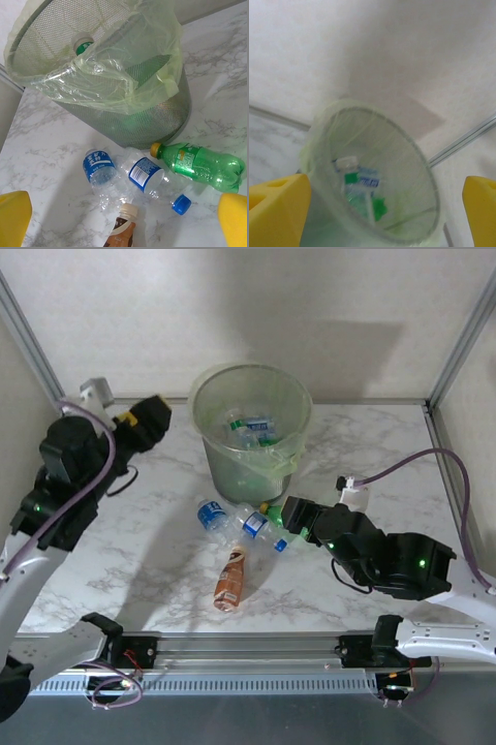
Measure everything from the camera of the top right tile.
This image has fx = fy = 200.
> how much further does the gripper need to advance to be level with the bin @ (401, 170)
Answer in a sentence.
In the gripper's forward direction, the gap from the tips to the bin @ (401, 170) measures 0.294 m.
> For alignment with the bin @ (401, 170), is a left correction of the hand required? Write 1 for yes and 0 for no.
0
